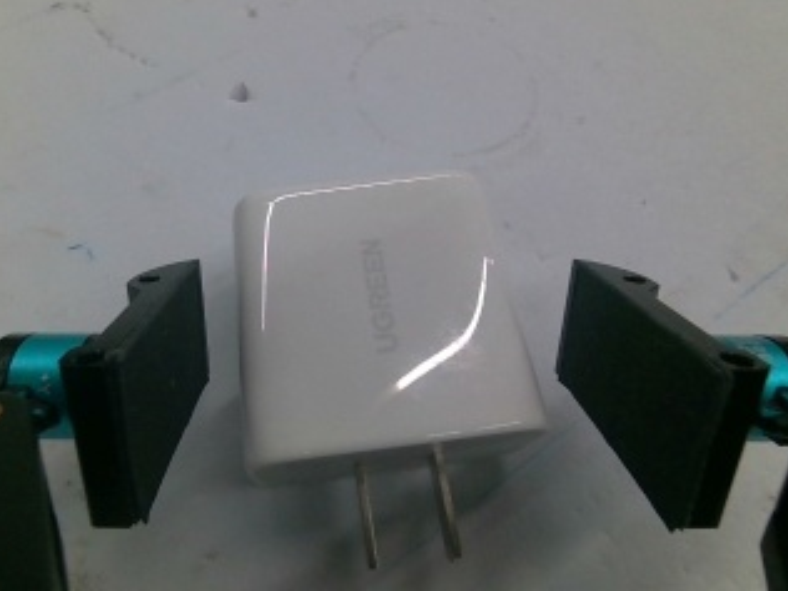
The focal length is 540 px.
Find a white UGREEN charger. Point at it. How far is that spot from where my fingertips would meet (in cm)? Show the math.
Where the fingertips would meet: at (383, 327), depth ≈ 11.4 cm
White UGREEN charger: at (390, 385), depth ≈ 8.3 cm
Forward = object depth − fingertip depth = 8.3 − 11.4 = -3.1 cm
Right of the fingertips ≈ -0.1 cm
Down from the fingertips ≈ 0.7 cm
Straight-line distance = √(forward² + right² + down²) = √((-3.1)² + (-0.1)² + 0.7²) = 3.2 cm
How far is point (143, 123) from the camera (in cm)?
14.1
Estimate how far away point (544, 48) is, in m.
0.152
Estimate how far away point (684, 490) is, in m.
0.064
